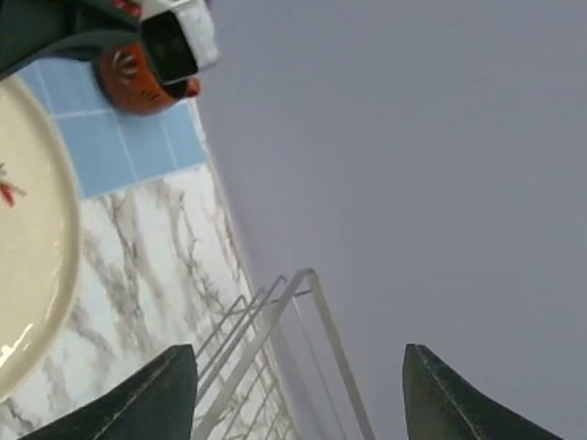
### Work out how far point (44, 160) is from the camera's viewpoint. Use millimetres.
352

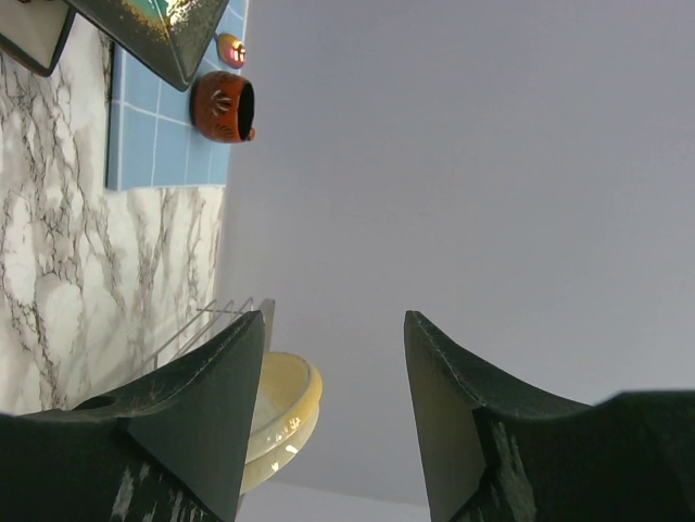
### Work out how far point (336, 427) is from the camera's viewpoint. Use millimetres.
759

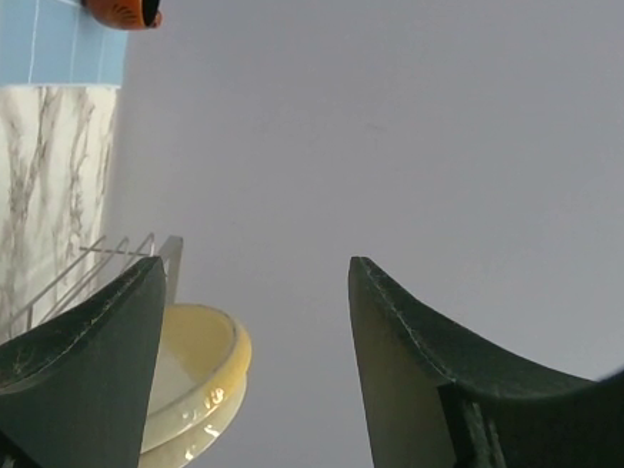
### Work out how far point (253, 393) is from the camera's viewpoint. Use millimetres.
771

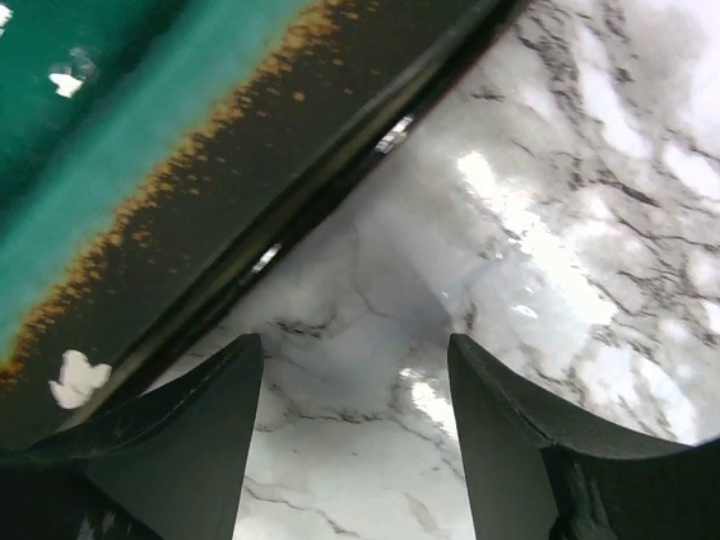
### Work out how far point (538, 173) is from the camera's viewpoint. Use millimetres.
138

